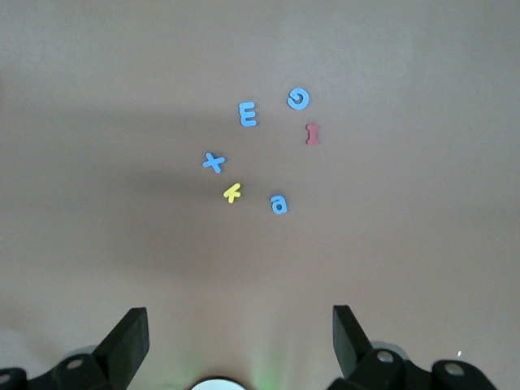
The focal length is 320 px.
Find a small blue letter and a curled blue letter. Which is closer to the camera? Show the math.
Small blue letter: at (279, 205), depth ~ 54.5 cm
Curled blue letter: at (298, 97), depth ~ 48.5 cm
Comparison: 48.5 < 54.5
Closer to the camera: curled blue letter
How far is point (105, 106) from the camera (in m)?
0.50
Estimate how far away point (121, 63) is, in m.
0.48
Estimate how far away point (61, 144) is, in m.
0.52
